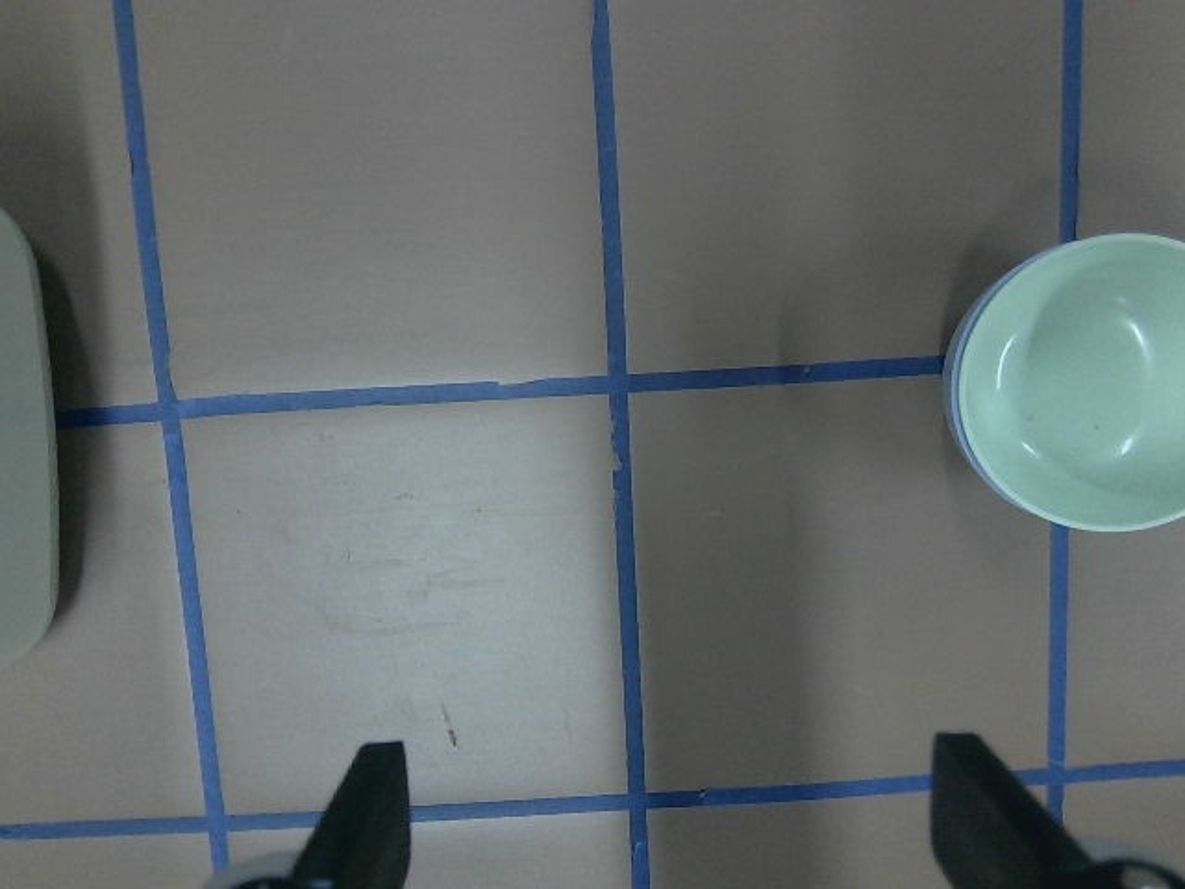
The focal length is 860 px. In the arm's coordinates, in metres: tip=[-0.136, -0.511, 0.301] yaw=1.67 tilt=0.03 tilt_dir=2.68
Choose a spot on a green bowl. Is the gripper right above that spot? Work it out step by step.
Green bowl: pixel (1063, 378)
Going straight down, the gripper lands at: (615, 503)
Offset right in the picture ≈ 0.236 m
Offset up in the picture ≈ 0.063 m
Picture right, in the arm's axes = (cos(yaw), sin(yaw)) = (cos(1.67), sin(1.67)) = (-0.099, 0.995)
Picture up, in the arm's axes = (-sin(yaw), cos(yaw)) = (-0.995, -0.099)
Move = offset right × picture right + offset up × picture up = 0.236 × (-0.099, 0.995) + 0.063 × (-0.995, -0.099) = (-0.086, 0.229) m
Goal = tip + move = (-0.136, -0.511) + (-0.086, 0.229) = (-0.222, -0.282) m
Distance to move = √((-0.086)² + 0.229²) = 0.245 m
Lined up (within 0.02 m)? 0.245 ≥ 0.02, so no
